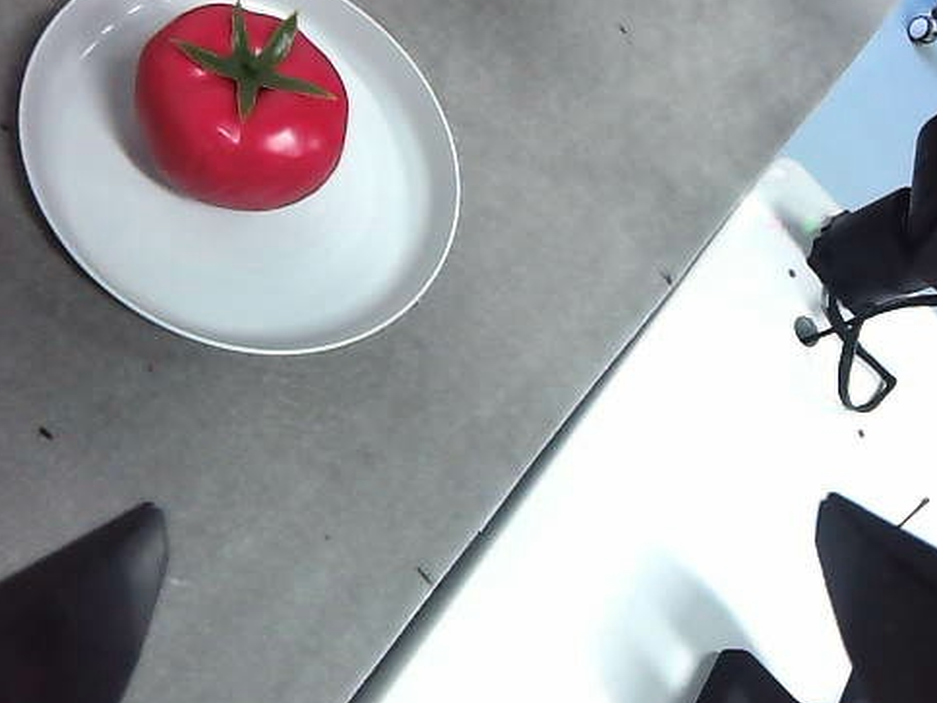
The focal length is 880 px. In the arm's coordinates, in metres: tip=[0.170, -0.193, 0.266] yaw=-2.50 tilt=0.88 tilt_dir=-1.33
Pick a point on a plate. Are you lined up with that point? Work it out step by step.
Plate: at (310, 275)
Spot straight below the gripper: (209, 645)
Offset right in the image ≈ 0.020 m
Offset up in the image ≈ 0.152 m
Image right, in the arm's axes = (cos(yaw), sin(yaw)) = (cos(-2.50), sin(-2.50)) = (-0.801, -0.598)
Image up, in the arm's axes = (-sin(yaw), cos(yaw)) = (0.598, -0.801)
Move = offset right · image right + offset up · image up = 0.020 · (-0.801, -0.598) + 0.152 · (0.598, -0.801) = (0.075, -0.134) m
Target = tip + move = (0.170, -0.193) + (0.075, -0.134) = (0.245, -0.327) m
Length of the move = √(0.075² + (-0.134)²) = 0.154 m
Lined up (within 0.02 m)? 0.154 ≥ 0.02, so no
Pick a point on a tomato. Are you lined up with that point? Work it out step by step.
Tomato: at (241, 101)
Spot straight below the gripper: (209, 645)
Offset right in the image ≈ -0.026 m (measured parallel to the ground, though from here the point appears right of the landing spot)
Offset up in the image ≈ 0.186 m
Image right, in the arm's axes = (cos(yaw), sin(yaw)) = (cos(-2.50), sin(-2.50)) = (-0.801, -0.598)
Image up, in the arm's axes = (-sin(yaw), cos(yaw)) = (0.598, -0.801)
Move = offset right · image right + offset up · image up = -0.026 · (-0.801, -0.598) + 0.186 · (0.598, -0.801) = (0.132, -0.133) m
Target = tip + move = (0.170, -0.193) + (0.132, -0.133) = (0.302, -0.326) m
Length of the move = √(0.132² + (-0.133)²) = 0.187 m
Lined up (within 0.02 m)? 0.187 ≥ 0.02, so no
